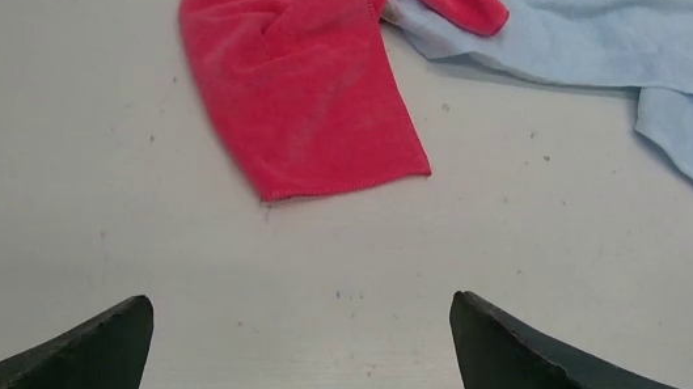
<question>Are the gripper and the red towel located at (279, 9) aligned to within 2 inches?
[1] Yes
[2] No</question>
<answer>2</answer>
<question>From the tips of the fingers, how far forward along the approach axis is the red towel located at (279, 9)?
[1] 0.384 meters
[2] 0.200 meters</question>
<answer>1</answer>
